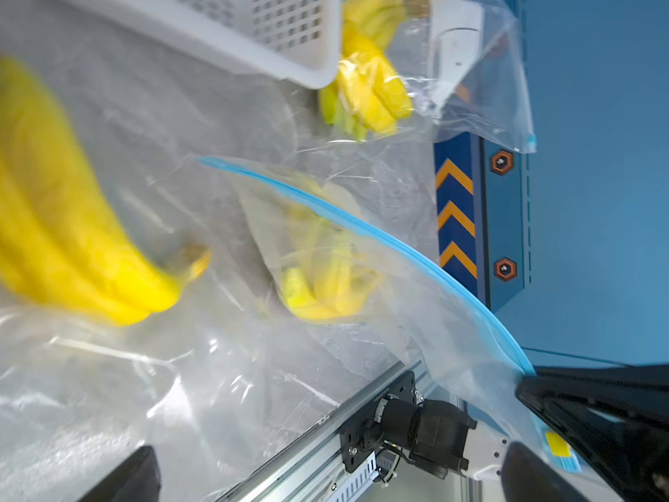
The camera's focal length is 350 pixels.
### How much reach is still needed along the approach axis to get level with the banana @ (49, 167) in cm? Round it. Format: JSON
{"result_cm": 13}

### From the wrist camera view, is the banana @ (49, 167) on the gripper's left side? Format: JSON
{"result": true}

### you need to point at the banana @ (49, 167) - up or down in your camera picture? Format: JSON
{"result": "up"}

